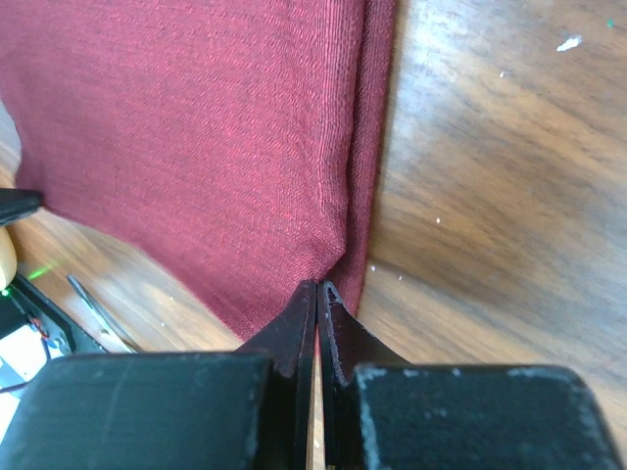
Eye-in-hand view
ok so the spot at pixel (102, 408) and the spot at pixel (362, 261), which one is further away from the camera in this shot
The spot at pixel (362, 261).
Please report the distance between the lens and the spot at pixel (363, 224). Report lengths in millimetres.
~142 mm.
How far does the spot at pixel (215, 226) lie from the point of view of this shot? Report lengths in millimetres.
~184 mm.
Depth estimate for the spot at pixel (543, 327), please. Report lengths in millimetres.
~132 mm.
